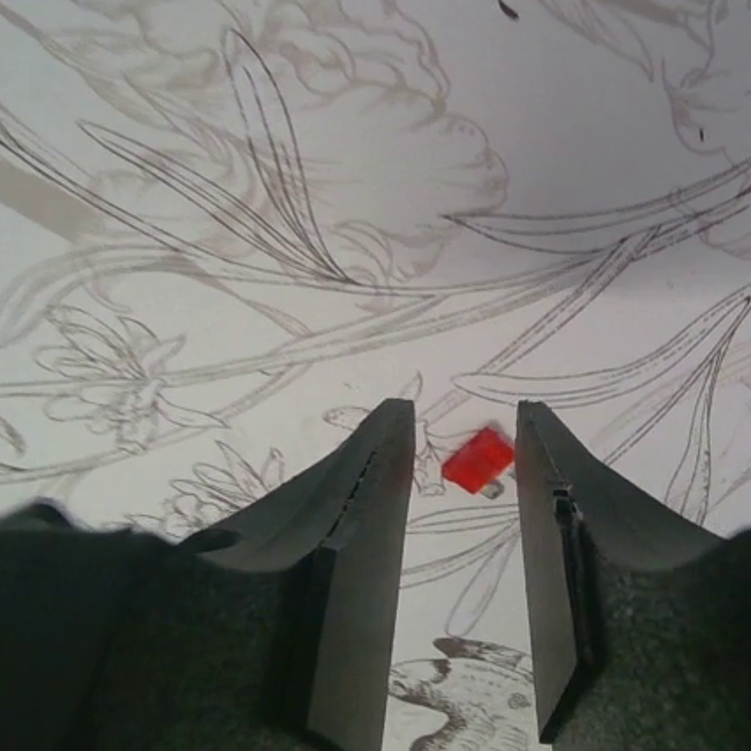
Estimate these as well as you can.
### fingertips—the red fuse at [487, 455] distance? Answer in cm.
approximately 4.9 centimeters

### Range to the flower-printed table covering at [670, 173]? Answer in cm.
approximately 16.4 centimeters

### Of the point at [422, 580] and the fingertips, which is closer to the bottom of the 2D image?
the point at [422, 580]

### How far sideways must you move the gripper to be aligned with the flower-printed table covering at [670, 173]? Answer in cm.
right 5.2 centimeters

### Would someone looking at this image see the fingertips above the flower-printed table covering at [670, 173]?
no

